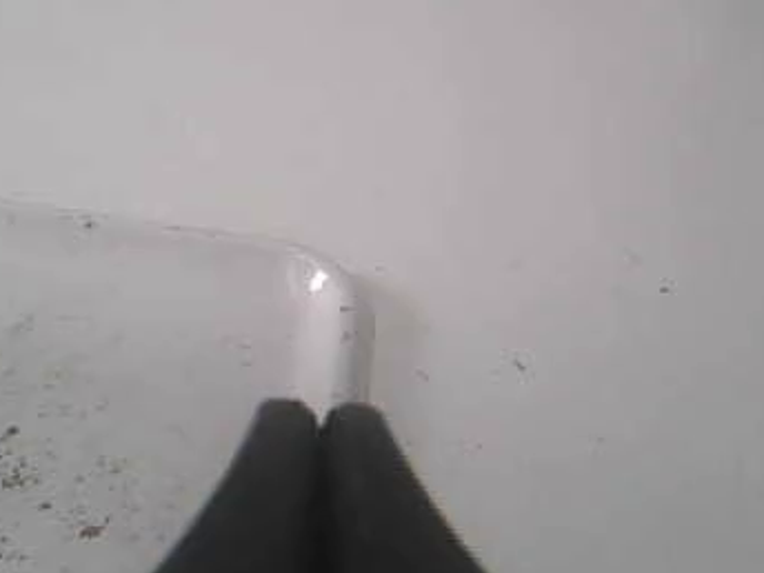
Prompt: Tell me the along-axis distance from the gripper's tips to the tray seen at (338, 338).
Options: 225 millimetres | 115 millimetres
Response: 225 millimetres

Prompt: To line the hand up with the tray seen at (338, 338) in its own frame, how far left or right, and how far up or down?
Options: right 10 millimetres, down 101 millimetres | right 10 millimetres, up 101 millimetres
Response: right 10 millimetres, down 101 millimetres

